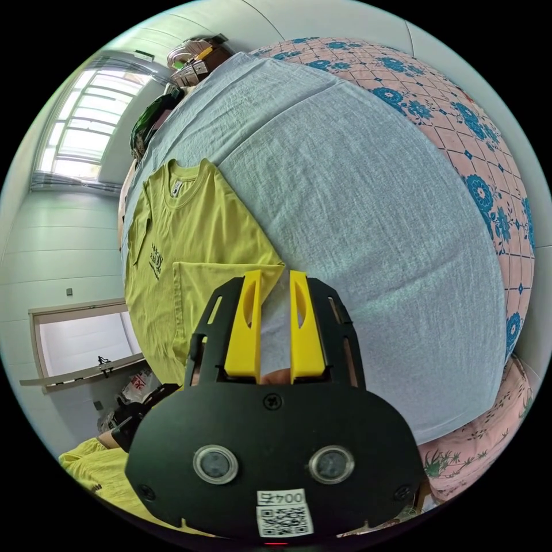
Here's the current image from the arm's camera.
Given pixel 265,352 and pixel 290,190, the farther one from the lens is pixel 265,352.
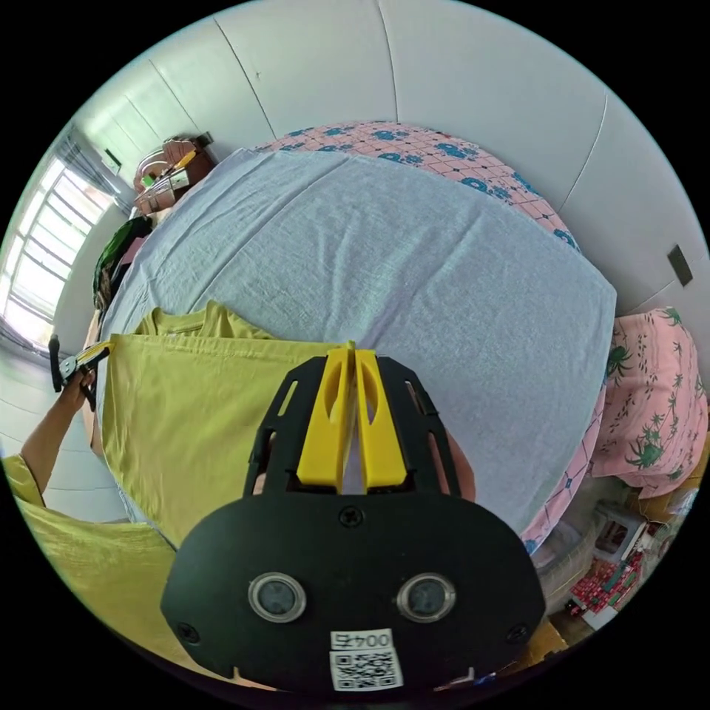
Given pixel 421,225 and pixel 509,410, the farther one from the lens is pixel 421,225.
